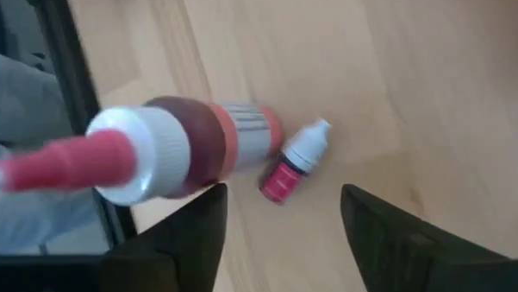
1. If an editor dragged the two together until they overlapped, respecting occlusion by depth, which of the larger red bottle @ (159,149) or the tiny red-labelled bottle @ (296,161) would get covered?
the tiny red-labelled bottle
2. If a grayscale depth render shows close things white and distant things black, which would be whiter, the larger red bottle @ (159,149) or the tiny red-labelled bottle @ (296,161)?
the larger red bottle
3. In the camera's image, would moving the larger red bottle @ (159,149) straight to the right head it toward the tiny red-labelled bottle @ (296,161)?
yes
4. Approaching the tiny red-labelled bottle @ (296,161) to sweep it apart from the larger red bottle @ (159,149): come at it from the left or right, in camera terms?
left
